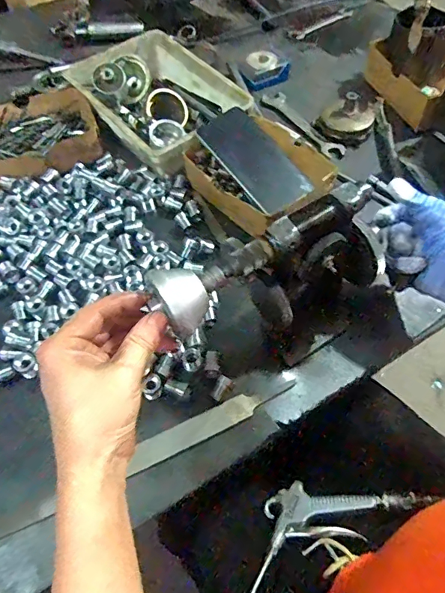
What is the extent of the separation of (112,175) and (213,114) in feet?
0.566

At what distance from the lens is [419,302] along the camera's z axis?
0.503 m

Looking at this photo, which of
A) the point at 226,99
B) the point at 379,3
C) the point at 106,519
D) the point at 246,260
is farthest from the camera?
the point at 379,3

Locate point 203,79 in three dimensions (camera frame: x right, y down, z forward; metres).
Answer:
(-0.029, -0.326, 0.663)

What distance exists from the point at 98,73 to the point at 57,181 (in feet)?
0.626

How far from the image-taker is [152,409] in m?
0.432

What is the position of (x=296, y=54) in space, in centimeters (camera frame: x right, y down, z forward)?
(13.2, -43.2, 78.6)

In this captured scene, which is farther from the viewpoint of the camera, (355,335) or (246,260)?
(355,335)

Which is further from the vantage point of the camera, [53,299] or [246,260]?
[53,299]

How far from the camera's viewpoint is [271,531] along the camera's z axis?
0.506 metres

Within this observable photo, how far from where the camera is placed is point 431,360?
111.9 cm

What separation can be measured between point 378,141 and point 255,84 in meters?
0.230

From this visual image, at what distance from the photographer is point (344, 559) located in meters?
0.460

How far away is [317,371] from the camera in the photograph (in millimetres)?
462

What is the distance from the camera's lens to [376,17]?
0.836 m

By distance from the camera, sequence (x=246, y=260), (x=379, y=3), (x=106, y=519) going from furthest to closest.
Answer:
(x=379, y=3) → (x=246, y=260) → (x=106, y=519)

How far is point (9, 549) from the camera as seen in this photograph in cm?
38.3

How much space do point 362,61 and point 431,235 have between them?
48.7 cm

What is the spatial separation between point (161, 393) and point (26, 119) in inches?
18.43

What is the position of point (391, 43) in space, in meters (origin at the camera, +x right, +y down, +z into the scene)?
(0.256, -0.384, 0.668)

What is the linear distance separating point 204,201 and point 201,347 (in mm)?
237

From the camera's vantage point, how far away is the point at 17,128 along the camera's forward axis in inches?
24.98

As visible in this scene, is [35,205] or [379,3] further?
[379,3]
